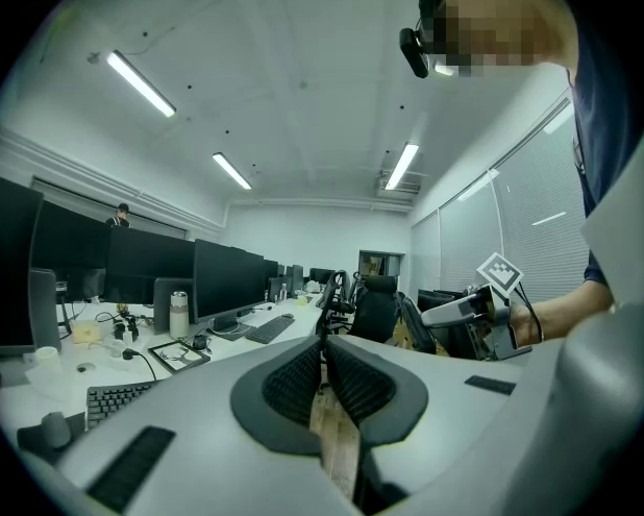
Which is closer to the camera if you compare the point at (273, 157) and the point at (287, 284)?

point at (287, 284)

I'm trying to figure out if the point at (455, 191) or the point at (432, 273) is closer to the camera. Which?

point at (455, 191)

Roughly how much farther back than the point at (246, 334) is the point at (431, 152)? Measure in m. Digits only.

1.7

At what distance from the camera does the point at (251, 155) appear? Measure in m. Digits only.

2.9

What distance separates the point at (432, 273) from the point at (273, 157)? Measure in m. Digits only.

4.0

